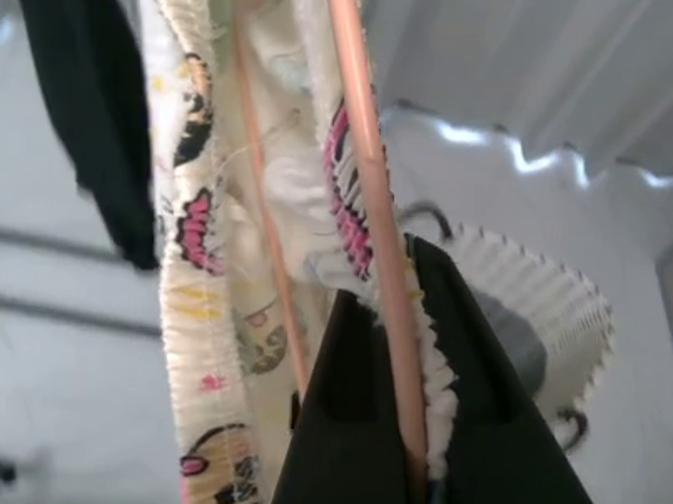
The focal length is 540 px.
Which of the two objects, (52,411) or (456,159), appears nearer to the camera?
(52,411)

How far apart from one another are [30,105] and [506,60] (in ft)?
3.647

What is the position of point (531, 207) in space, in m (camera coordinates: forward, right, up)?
(1.416, 0.516, 0.117)

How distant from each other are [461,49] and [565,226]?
1.748 feet

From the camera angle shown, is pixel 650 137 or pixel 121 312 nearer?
pixel 121 312

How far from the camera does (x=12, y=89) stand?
4.182 feet

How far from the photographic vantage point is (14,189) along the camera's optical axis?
1167 mm

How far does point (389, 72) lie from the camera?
1332 millimetres

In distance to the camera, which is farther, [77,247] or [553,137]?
[553,137]

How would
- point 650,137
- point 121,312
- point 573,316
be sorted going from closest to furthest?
point 573,316 < point 121,312 < point 650,137

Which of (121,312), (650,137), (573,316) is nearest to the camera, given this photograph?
(573,316)

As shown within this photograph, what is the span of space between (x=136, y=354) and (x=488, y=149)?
1.032 meters

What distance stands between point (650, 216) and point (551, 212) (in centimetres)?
31.2

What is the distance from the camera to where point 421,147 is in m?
1.436

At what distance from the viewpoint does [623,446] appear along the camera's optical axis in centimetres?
114.6

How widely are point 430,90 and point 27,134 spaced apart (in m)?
0.966

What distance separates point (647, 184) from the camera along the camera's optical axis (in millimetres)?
1525

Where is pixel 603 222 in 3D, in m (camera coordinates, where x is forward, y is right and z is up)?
(1.438, 0.723, 0.079)

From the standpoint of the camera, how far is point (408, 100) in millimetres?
1456

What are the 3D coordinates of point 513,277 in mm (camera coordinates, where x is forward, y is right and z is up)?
(862, 285, -42)

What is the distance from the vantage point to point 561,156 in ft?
4.943

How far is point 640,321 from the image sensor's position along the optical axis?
1306 millimetres

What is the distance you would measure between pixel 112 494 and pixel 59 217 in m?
0.578
